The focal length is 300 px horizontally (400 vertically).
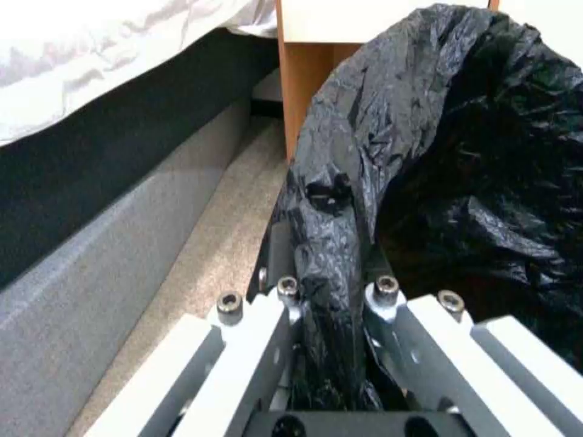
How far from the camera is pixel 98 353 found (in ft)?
1.45

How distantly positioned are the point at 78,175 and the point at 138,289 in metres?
0.19

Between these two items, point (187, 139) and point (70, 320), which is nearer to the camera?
point (70, 320)

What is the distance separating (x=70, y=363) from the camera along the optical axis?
1.304 ft

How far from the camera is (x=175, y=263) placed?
25.25 inches

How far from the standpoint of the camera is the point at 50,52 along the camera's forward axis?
30.6cm

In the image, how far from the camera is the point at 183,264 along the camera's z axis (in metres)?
0.65

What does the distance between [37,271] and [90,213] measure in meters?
0.08

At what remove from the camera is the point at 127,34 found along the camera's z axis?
378 millimetres

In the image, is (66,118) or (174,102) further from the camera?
(174,102)

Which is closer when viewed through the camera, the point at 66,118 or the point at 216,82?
the point at 66,118

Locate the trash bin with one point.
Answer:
[461,182]

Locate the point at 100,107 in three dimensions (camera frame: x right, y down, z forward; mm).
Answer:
(-250, -110, 389)

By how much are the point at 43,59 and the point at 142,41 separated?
12.5 centimetres

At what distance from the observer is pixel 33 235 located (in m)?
0.34

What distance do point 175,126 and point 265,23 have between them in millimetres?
282

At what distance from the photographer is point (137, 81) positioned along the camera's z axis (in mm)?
433

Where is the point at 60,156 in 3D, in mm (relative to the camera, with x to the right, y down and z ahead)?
(-277, -55, 354)
